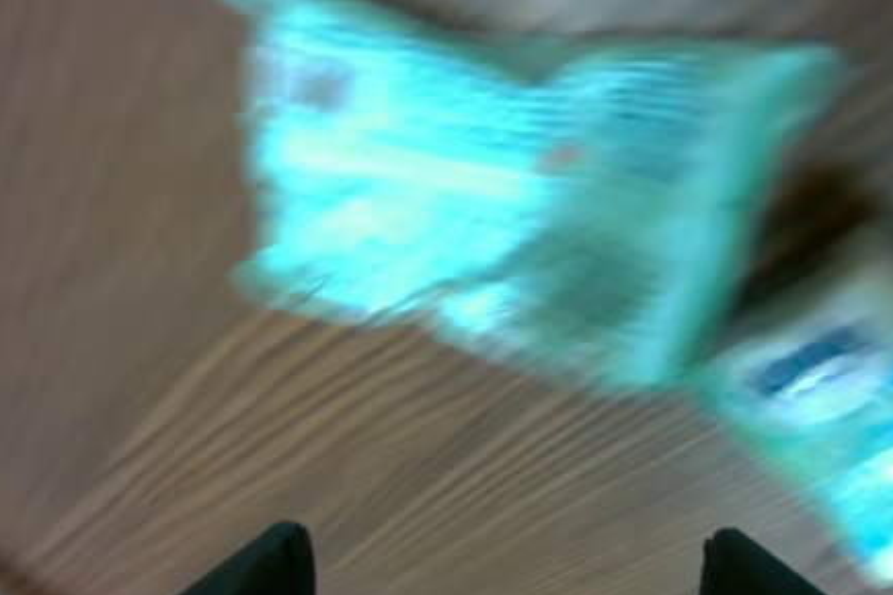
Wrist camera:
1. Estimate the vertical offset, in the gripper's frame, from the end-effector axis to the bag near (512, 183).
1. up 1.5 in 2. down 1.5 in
1
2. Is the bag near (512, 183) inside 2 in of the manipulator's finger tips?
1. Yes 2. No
2
